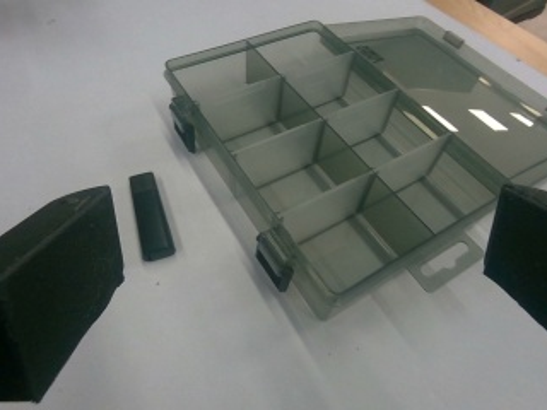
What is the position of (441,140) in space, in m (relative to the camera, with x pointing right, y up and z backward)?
(0.103, 0.039, -0.226)

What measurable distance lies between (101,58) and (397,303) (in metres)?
0.302

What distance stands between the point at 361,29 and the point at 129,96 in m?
0.230

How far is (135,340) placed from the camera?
0.186 m

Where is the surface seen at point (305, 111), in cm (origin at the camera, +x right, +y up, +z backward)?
(2.1, 6.0, -24.1)

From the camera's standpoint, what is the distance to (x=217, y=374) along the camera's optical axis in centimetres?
17.9

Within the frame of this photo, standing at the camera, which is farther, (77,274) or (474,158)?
(474,158)

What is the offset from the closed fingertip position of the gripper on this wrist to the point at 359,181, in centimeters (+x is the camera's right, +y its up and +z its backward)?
(3.8, 1.9, -9.2)

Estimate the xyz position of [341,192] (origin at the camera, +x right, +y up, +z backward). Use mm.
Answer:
(37, 7, -201)

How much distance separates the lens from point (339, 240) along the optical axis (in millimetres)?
225

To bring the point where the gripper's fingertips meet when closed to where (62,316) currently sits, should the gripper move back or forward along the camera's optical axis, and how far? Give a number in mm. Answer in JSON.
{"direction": "back", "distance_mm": 45}

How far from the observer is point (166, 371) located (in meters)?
0.179

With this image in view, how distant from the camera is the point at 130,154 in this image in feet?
0.842

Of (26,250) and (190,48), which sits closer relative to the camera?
(26,250)

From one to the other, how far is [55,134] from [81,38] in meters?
0.124

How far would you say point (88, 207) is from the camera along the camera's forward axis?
7.6 cm

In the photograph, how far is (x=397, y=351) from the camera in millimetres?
191

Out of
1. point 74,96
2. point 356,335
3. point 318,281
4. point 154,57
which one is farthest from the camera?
point 154,57

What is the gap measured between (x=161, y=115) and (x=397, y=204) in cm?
18.4

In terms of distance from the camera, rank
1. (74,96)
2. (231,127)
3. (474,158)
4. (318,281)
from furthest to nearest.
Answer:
(74,96) > (231,127) > (474,158) > (318,281)

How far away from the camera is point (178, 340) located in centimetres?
18.7

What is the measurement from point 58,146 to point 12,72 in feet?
0.335

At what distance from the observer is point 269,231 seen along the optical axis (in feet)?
0.621

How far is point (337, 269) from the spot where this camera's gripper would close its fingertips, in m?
0.110

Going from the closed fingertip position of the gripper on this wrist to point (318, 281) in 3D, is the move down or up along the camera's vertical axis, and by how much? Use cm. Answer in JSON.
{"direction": "down", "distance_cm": 2.8}

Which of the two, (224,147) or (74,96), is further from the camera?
(74,96)

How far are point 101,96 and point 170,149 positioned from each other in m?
0.081
